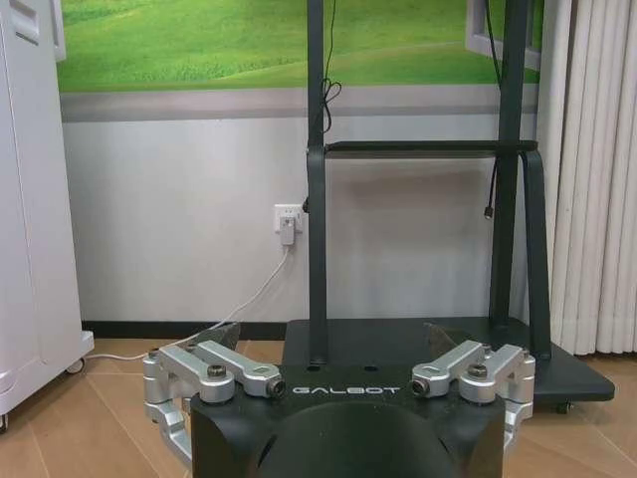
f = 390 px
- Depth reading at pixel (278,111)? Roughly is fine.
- approx. 115 centimetres
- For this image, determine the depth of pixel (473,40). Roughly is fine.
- approx. 110 centimetres
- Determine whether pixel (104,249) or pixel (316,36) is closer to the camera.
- pixel (316,36)
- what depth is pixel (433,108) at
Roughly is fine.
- approx. 114 centimetres
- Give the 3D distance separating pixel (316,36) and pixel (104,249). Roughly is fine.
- approx. 90 centimetres
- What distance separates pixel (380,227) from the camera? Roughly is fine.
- approx. 119 centimetres
